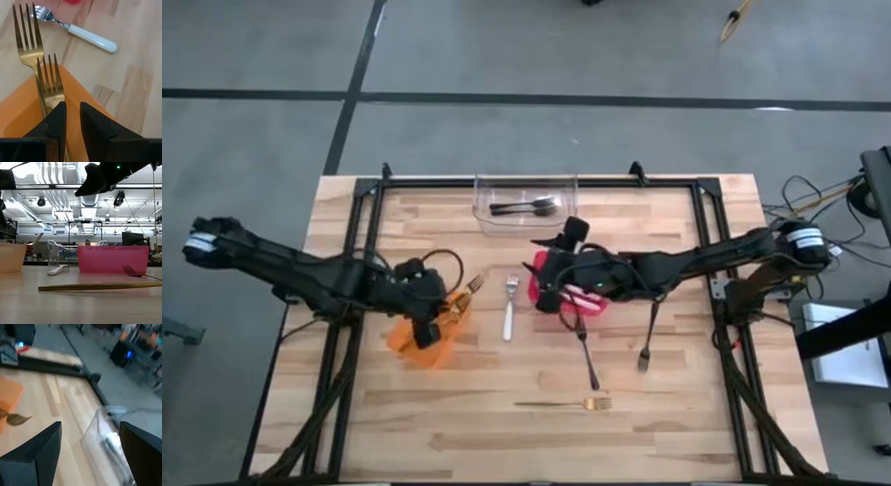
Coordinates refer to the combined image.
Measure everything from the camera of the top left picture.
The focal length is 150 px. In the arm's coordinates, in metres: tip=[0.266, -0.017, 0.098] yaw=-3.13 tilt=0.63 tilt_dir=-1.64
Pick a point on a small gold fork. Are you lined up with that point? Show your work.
Small gold fork: at (54, 97)
Going straight down, the gripper lands at: (63, 115)
Gap right in the image ≈ -0.014 m
Gap up in the image ≈ 0.015 m
Image right, in the arm's axes = (cos(yaw), sin(yaw)) = (cos(-3.13), sin(-3.13)) = (-1.000, -0.012)
Image up, in the arm's axes = (-sin(yaw), cos(yaw)) = (0.012, -1.000)
Move = gap right × image right + gap up × image up = -0.014 × (-1.000, -0.012) + 0.015 × (0.012, -1.000) = (0.014, -0.015) m
New position = tip + move = (0.266, -0.017) + (0.014, -0.015) = (0.280, -0.032) m
Length of the move = √(0.014² + (-0.015)²) = 0.021 m
Lined up (within 0.02 m)? 0.021 ≥ 0.02, so no
